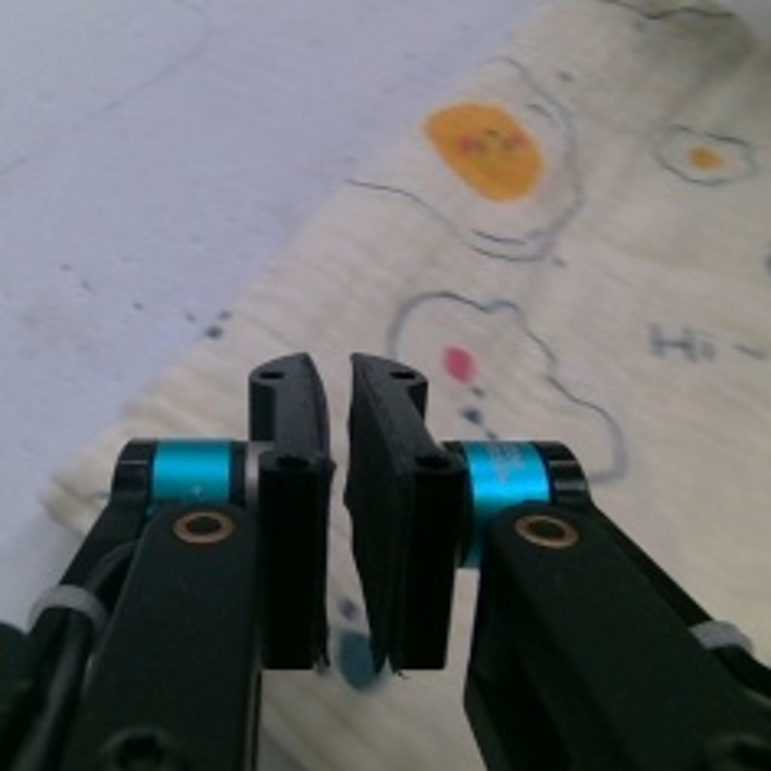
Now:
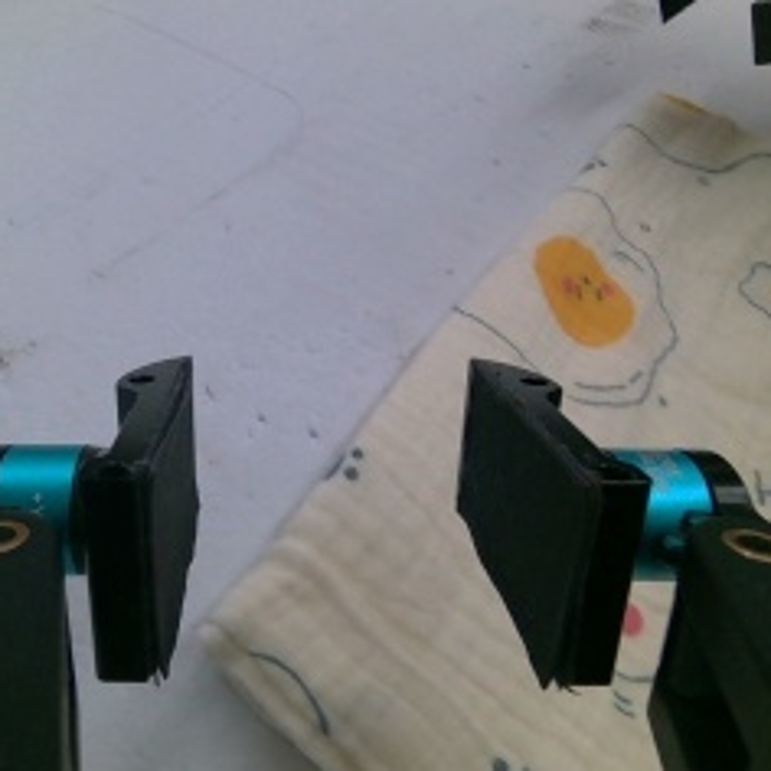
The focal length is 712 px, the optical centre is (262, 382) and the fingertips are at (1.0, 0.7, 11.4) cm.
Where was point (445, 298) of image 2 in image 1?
[341, 179]
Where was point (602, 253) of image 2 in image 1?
[512, 107]
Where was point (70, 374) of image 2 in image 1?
out of view
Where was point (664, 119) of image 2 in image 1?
out of view
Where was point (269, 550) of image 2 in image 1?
[122, 411]
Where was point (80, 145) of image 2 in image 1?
out of view
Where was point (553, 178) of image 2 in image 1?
[469, 63]
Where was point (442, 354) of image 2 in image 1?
[331, 216]
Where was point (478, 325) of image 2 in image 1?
[371, 189]
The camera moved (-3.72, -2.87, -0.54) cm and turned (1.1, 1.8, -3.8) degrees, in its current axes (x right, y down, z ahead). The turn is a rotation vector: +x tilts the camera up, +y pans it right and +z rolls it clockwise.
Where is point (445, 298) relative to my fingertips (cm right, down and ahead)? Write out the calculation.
In image 1: (341, 179)
Lens distortion: small
With the camera's turn undone = (341, 179) rotated by (-1.1, -1.8, 3.8) degrees = (331, 199)
Shift in x = 331 − 445 = -114 px
Pixels from centre = 331 − 262 = 69 px
Depth = (focal length × move right − pixels from centre × move ahead) ÷ shift = (712 × (-3.72) − 69 × (-0.54)) ÷ (-114) = (-2648.64 − (-37.26)) ÷ (-114) = -2611.38 ÷ (-114) = 22.9 cm
Right of the camera = (x − centre x) × depth ÷ focal length = (445 − 262) × 22.9 ÷ 712 = 5.9 cm
Down from the camera = (y − centre y) × depth ÷ focal length = (298 − 382) × 22.9 ÷ 712 = -2.7 cm
Offset = (right, down, depth) − fingertips = (5.9, -2.7, 22.9) − (1.0, 0.7, 11.4) = (4.9, -3.4, 11.5) cm
Between the fingers? no
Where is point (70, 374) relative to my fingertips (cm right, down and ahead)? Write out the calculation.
In image 1: out of view, so can't triangulate
Depth by eye ≈ 19.5 cm
Right of the camera = (x − centre x) × depth ÷ focal length = (70 − 262) × 19.5 ÷ 712 = -5.3 cm
Down from the camera = (y − centre y) × depth ÷ focal length = (374 − 382) × 19.5 ÷ 712 = -0.2 cm
Offset = (right, down, depth) − fingertips = (-5.3, -0.2, 19.5) − (1.0, 0.7, 11.4) = (-6.3, -0.9, 8.1) cm
Between the fingers? no
